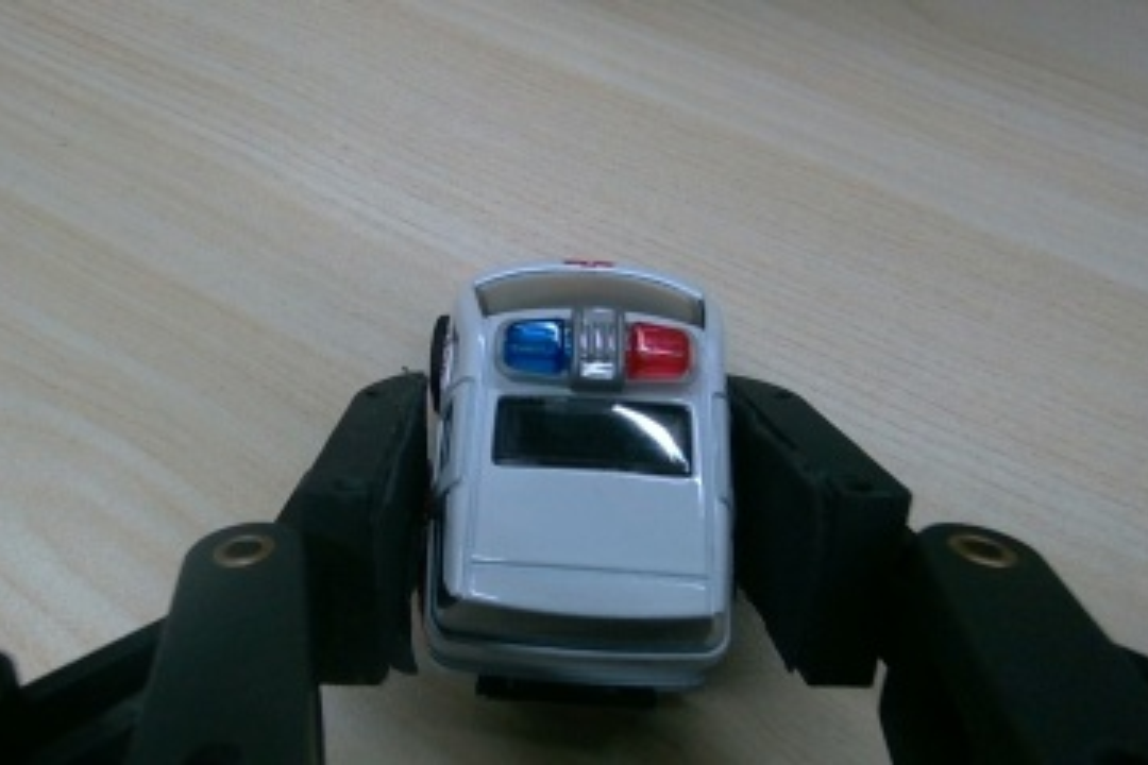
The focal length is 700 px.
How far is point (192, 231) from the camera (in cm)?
13.2
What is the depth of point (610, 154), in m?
0.14
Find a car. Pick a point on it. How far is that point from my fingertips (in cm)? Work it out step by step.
Where the fingertips would meet: at (567, 422), depth ≈ 11.2 cm
Car: at (575, 597), depth ≈ 7.0 cm
Forward = object depth - fingertip depth = 7.0 - 11.2 = -4.2 cm
Right of the fingertips ≈ -0.2 cm
Down from the fingertips ≈ 1.5 cm
Distance = √(forward² + right² + down²) = √((-4.2)² + (-0.2)² + 1.5²) = 4.5 cm
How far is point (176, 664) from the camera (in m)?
0.05
